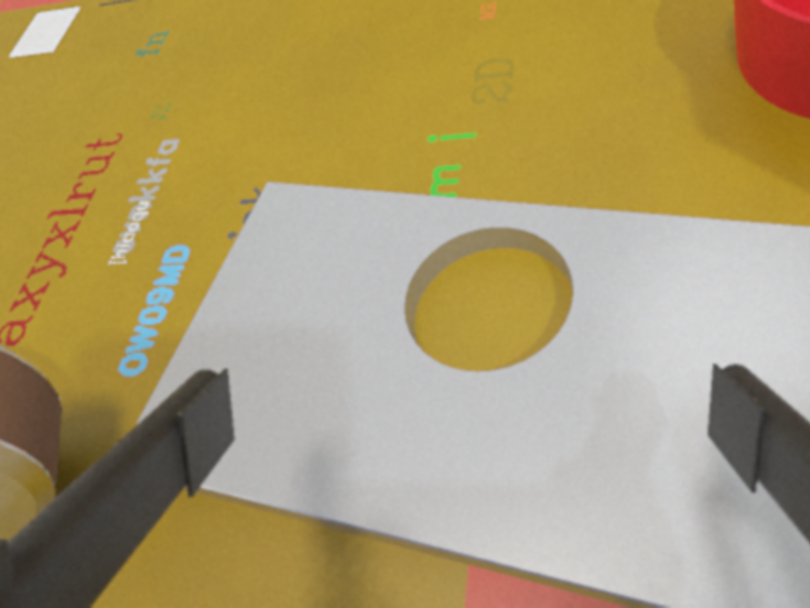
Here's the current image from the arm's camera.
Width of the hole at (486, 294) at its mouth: 2 inches
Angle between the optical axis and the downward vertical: 37°
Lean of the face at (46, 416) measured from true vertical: 15°
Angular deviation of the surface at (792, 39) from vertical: 6°
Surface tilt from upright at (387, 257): 90°
